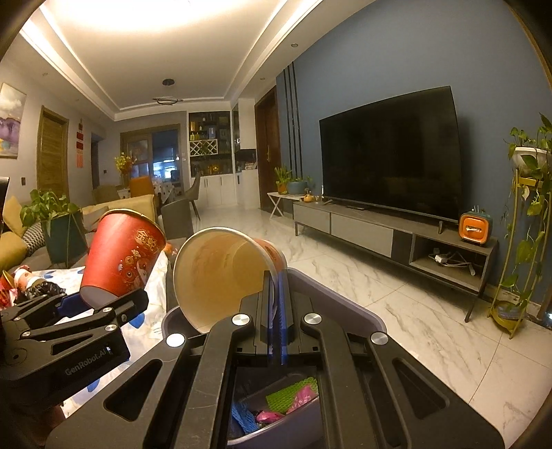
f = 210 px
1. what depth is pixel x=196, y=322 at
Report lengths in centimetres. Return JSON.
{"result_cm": 12.3}
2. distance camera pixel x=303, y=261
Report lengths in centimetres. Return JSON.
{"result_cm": 172.8}
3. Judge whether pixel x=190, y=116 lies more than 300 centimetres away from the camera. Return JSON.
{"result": true}
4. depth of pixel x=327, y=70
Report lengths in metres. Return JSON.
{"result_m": 1.865}
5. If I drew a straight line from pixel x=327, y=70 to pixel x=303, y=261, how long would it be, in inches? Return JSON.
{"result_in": 81.1}
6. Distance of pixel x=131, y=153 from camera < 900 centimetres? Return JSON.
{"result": true}
